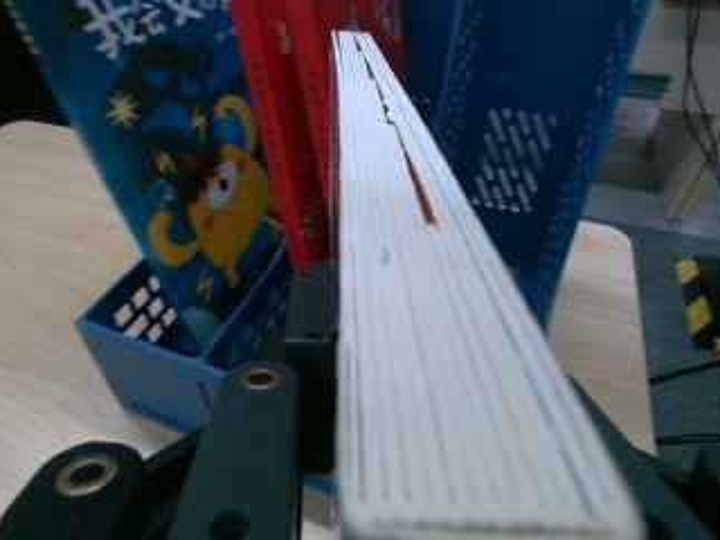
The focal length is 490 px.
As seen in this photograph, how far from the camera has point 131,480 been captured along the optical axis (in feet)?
0.203

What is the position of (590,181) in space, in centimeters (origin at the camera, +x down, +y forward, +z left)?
(-4.6, 25.9, -11.8)

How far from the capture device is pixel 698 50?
1.241 m

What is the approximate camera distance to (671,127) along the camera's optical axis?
5.569 feet

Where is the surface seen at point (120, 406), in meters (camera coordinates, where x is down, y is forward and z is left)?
(0.095, 0.329, 0.168)

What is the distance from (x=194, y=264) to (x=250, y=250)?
2.13 inches

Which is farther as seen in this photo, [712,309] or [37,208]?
[712,309]

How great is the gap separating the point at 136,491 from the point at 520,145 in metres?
0.373

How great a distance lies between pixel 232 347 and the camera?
0.914 feet

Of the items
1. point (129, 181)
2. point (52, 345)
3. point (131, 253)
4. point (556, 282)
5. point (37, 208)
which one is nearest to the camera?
point (129, 181)

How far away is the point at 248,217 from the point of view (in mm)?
331

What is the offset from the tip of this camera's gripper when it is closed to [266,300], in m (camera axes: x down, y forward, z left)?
(0.011, 0.195, 0.061)

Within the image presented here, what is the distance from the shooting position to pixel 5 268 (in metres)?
0.433

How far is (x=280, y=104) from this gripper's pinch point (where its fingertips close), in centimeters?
13.9

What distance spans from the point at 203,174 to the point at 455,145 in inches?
7.11

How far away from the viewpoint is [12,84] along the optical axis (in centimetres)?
152.3

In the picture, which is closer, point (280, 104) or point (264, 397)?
point (264, 397)

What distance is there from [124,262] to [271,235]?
177 millimetres

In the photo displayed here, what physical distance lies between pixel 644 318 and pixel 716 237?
0.470 metres

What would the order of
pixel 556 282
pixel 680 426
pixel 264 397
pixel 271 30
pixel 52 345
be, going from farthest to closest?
pixel 680 426
pixel 52 345
pixel 556 282
pixel 271 30
pixel 264 397

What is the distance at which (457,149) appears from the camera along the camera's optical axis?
37.5 centimetres

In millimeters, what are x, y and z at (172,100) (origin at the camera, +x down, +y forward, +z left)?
(-94, 262, 104)

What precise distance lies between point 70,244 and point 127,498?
18.80 inches

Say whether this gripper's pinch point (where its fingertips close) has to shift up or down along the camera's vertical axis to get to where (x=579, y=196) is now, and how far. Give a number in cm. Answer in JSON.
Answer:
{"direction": "up", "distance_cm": 4.7}

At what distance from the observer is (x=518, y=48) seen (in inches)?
13.30

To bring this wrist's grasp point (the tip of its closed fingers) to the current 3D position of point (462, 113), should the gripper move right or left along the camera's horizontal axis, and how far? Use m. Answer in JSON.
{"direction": "right", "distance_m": 0.070}

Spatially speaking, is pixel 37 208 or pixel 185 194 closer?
pixel 185 194
